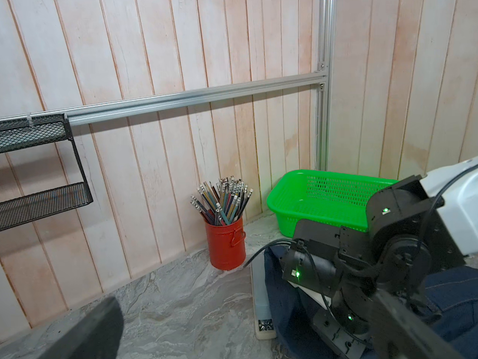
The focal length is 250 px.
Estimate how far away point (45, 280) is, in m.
0.519
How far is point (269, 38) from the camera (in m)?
0.702
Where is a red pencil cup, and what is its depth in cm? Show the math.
Pixel: (226, 237)
Edges: (208, 247), (244, 242)
Apparent span = √((244 − 208)² + (247 − 242)²) = 36 px
Real span ≈ 8.1 cm
Depth = focal length × real span / apparent span = 250 × 8.1 / 36 = 56.2 cm
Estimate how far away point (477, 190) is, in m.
0.197
